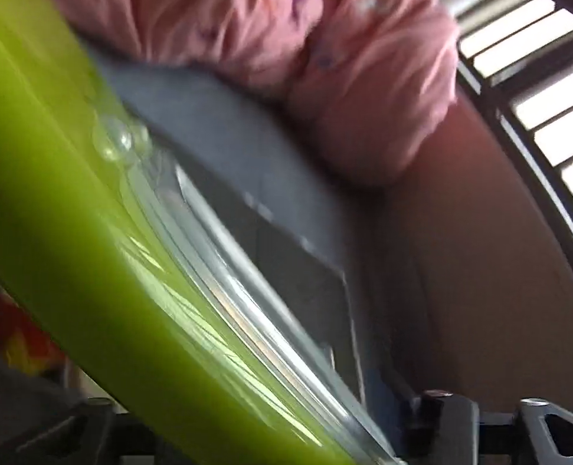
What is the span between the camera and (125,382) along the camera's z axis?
0.206ft

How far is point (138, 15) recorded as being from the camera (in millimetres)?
481

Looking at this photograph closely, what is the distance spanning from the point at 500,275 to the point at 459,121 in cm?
40.1

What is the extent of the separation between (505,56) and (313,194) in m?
0.727

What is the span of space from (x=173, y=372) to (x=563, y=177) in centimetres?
86.0

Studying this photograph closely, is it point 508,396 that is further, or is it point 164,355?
point 508,396

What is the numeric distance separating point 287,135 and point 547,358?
0.605 meters

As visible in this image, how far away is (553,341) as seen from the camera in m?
0.563

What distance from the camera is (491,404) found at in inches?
22.86

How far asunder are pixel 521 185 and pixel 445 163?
188mm

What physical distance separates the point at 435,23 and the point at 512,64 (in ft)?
1.394

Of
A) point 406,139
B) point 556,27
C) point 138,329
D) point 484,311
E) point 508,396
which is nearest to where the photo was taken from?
point 138,329

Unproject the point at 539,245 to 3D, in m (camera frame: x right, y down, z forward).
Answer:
(0.423, 0.015, 0.657)

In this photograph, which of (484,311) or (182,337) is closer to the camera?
(182,337)

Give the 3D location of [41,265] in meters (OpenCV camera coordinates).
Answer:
(-0.035, 0.004, 0.055)

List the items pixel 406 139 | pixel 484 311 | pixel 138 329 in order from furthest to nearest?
pixel 406 139, pixel 484 311, pixel 138 329

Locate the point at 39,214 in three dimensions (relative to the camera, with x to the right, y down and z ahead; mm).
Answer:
(-34, -3, 53)

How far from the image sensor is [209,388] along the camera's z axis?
0.065 meters

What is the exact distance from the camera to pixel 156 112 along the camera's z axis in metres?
0.551

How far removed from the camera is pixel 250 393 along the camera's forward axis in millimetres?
69

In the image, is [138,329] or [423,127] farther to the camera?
[423,127]

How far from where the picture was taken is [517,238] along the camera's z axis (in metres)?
0.691

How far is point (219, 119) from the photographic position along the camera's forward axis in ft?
2.214
